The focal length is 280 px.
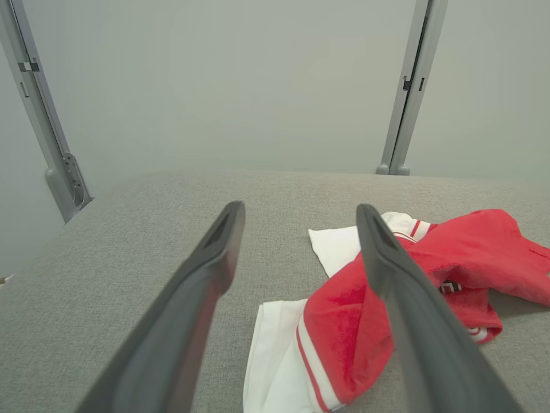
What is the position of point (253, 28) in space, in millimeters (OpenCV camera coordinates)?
(-54, -447, 690)

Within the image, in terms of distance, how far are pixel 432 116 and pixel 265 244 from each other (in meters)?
0.717

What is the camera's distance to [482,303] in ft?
0.744

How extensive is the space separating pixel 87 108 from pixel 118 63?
0.557ft

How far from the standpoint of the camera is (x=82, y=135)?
0.857 meters

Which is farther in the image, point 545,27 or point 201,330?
point 545,27

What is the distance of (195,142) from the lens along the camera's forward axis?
2.811 ft

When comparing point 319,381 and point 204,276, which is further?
point 319,381

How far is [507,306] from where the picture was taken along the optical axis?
0.851 feet

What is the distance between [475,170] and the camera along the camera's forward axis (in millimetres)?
862

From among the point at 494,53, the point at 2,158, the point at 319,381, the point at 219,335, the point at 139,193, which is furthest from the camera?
the point at 494,53

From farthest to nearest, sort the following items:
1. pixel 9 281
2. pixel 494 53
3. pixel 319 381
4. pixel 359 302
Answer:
1. pixel 494 53
2. pixel 9 281
3. pixel 359 302
4. pixel 319 381

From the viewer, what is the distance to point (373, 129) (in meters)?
0.816

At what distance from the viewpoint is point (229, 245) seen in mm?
86

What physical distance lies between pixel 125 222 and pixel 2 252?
481 mm

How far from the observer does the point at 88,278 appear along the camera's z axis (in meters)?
0.301

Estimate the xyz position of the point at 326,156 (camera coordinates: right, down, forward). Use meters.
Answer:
(0.161, -0.155, 0.866)

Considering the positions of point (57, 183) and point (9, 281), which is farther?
point (57, 183)

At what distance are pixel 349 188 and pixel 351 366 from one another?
0.309 m

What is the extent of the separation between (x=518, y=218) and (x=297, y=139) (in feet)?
1.917

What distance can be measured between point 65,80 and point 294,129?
0.647 m

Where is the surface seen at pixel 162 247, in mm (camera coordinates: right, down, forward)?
(-131, 48, 336)

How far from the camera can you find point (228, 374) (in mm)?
220
